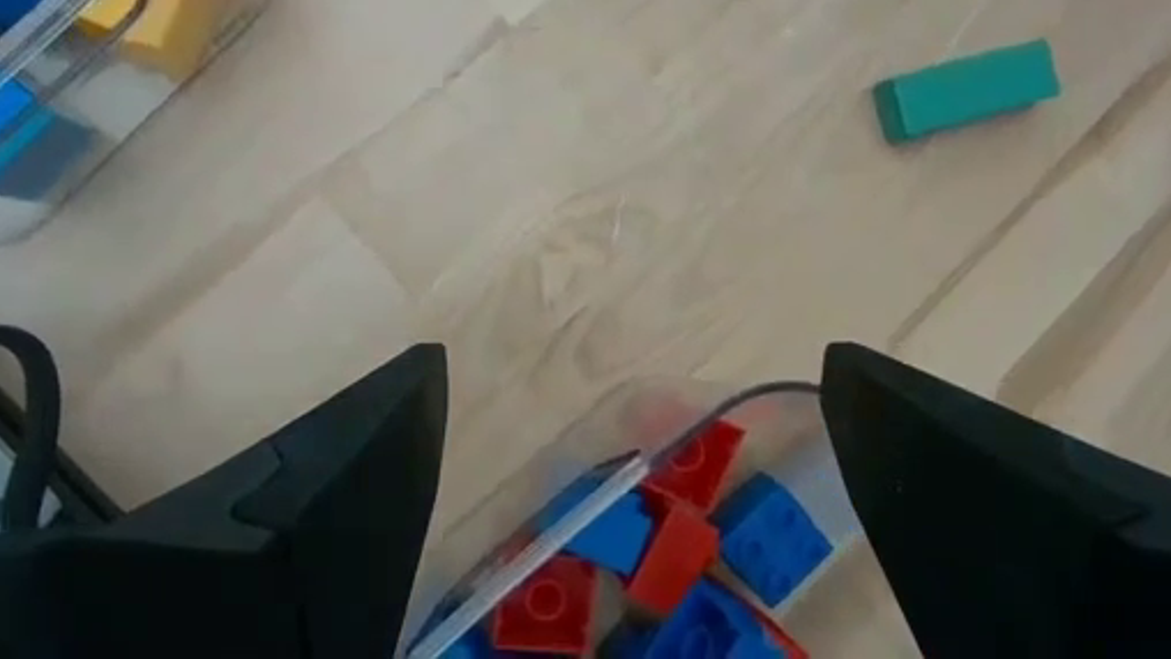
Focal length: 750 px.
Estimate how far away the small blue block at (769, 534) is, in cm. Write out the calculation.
Physical size: about 3.4 cm
Endpoints: (733, 571), (799, 504)
Apparent size = sqrt((799 - 733)^2 + (571 - 504)^2) = 94 px
Depth = focal length * physical size / apparent size = 750 * 3.4 / 94 = 27.1 cm
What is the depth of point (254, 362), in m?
0.257
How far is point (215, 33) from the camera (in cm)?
25.4
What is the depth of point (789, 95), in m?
0.293
